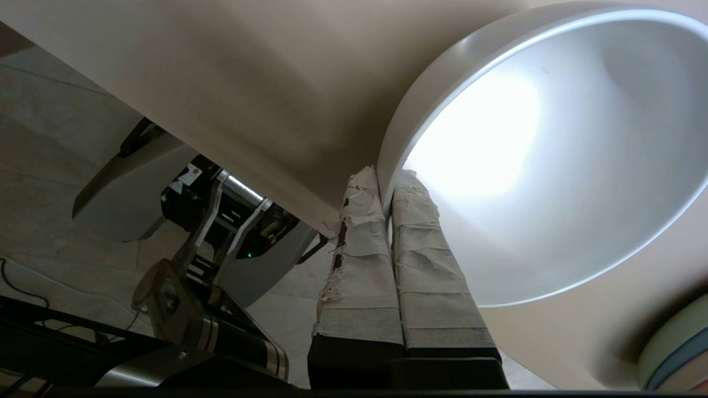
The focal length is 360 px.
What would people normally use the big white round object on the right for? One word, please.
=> Food
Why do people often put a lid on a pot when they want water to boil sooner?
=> A lid traps heat and steam, so the water warms up faster.
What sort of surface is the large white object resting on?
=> It is resting on a plain, pale, smooth tabletop.
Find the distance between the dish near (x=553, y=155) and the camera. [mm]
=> Close to 133 mm.
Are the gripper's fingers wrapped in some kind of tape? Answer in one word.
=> Yes
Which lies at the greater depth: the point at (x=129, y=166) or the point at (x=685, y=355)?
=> Looks like the point at (x=129, y=166).
